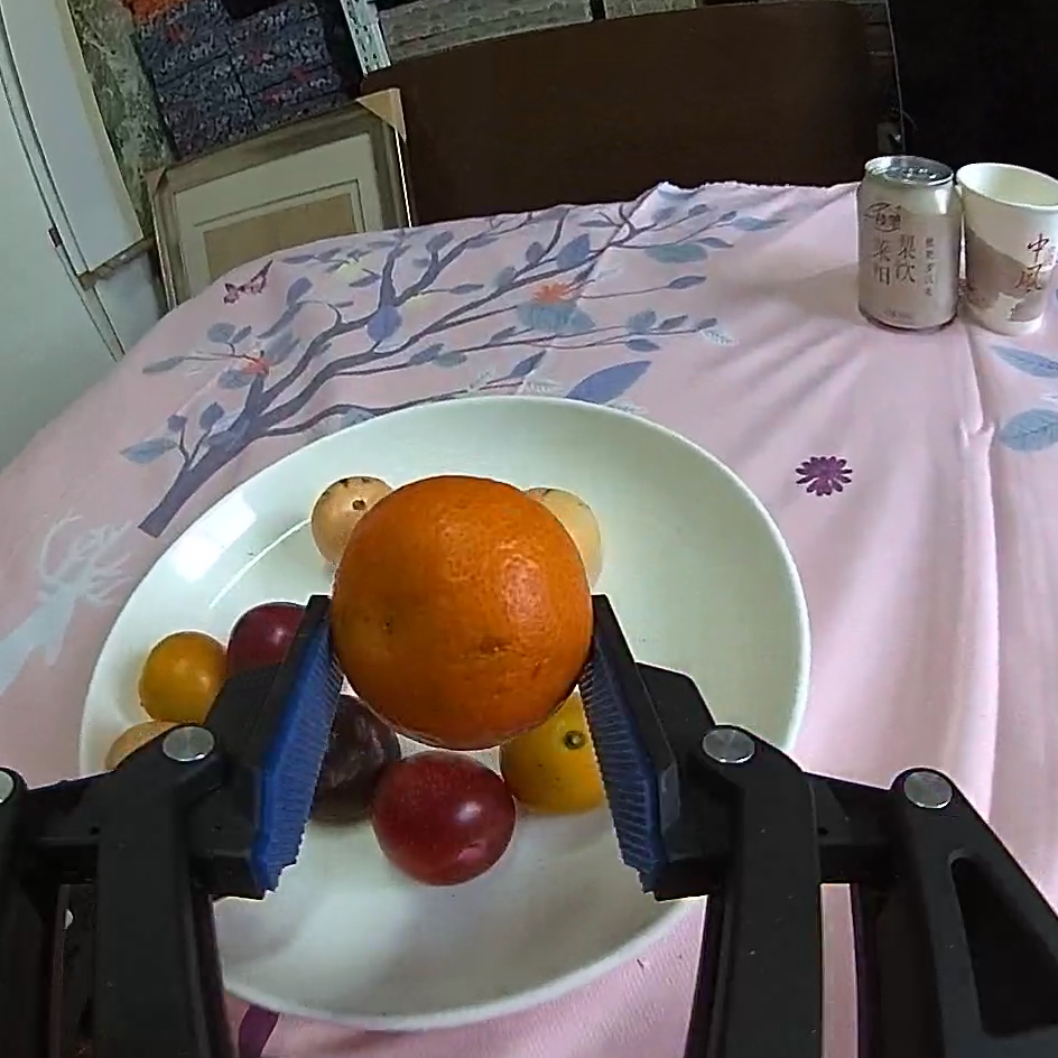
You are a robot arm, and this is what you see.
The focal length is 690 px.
**For a person standing opposite the camera and facing it, which side of the paper cup is the orange located at <460, 588> on from their point of view, right or left?**
Right

**To move the view from the paper cup over to the orange located at <460, 588>, should the camera pan left or right?**
Left

**If your eyes travel up the frame, which of the paper cup or the orange located at <460, 588> is the final one they meet?**
The paper cup

